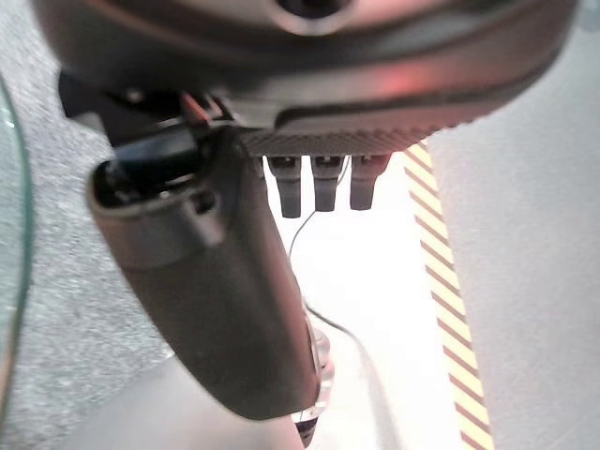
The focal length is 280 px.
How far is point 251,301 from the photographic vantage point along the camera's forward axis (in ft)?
0.22

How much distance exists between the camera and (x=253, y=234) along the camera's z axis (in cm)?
6.3

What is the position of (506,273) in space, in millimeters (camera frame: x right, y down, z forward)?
(607, 111, 812)

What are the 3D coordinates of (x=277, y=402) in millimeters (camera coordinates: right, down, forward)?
(-6, 54, 91)

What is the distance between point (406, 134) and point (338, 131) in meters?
0.02

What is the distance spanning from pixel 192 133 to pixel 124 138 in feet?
0.04

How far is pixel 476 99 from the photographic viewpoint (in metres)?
0.05

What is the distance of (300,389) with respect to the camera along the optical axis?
9.3 centimetres

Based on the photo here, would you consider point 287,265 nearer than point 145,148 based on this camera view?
No

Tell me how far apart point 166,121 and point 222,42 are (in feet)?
0.06

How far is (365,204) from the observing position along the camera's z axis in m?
0.15

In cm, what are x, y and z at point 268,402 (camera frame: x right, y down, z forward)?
(-0.9, 5.4, 9.0)

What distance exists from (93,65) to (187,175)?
2.2 centimetres

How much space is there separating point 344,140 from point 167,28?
0.04 metres

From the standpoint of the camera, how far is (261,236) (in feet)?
0.21

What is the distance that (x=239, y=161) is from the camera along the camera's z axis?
60 mm

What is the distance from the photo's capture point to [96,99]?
5.0cm

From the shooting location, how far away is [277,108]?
0.171 feet

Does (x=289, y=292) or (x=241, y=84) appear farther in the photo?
(x=289, y=292)

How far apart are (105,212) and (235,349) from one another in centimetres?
4.6
